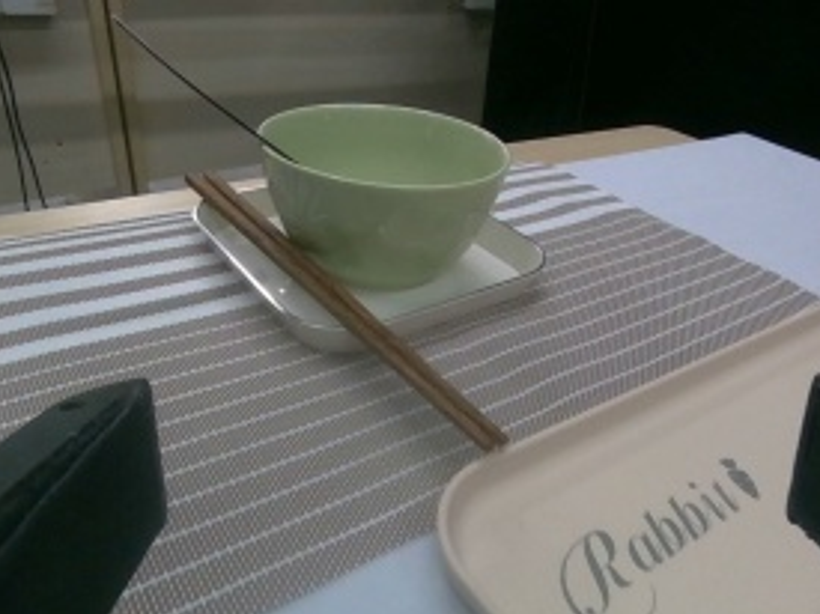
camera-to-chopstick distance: 32.0 centimeters
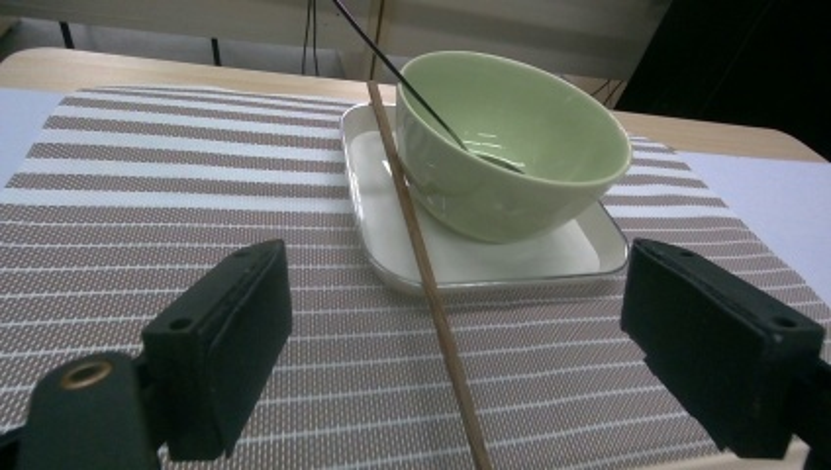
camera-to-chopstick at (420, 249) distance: 20.1 centimeters
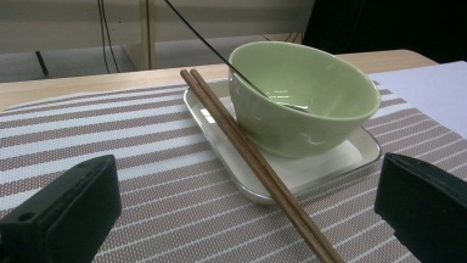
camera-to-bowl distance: 26.1 centimeters
